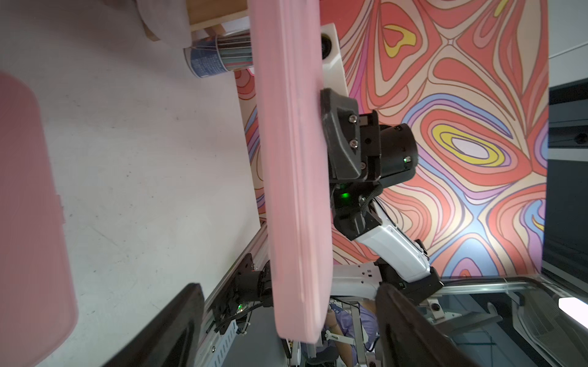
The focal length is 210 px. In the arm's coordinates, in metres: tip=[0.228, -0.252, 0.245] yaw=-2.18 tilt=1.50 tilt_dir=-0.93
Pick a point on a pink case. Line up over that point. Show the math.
Pink case: pixel (284, 20)
Going straight down, the gripper lands at: (295, 296)
Error right in the image ≈ -0.085 m
Error up in the image ≈ 0.073 m
Image right, in the arm's axes = (cos(yaw), sin(yaw)) = (cos(-2.18), sin(-2.18)) = (-0.572, -0.820)
Image up, in the arm's axes = (-sin(yaw), cos(yaw)) = (0.820, -0.572)
Move = error right × image right + error up × image up = -0.085 × (-0.572, -0.820) + 0.073 × (0.820, -0.572) = (0.108, 0.028) m
Goal = tip + move = (0.228, -0.252) + (0.108, 0.028) = (0.336, -0.224) m
Distance to move = √(0.108² + 0.028²) = 0.112 m
Lined up before moving (within 0.02 m)? 0.112 ≥ 0.02, so no
